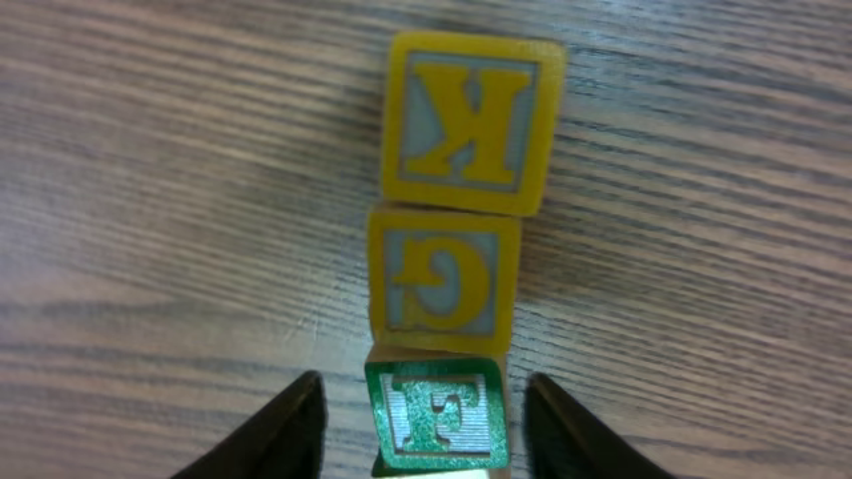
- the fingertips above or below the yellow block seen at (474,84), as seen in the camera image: below
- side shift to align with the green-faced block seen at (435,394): 0.003 m right
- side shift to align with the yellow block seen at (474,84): 0.009 m right
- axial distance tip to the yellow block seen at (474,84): 0.007 m
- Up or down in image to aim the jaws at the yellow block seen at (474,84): up
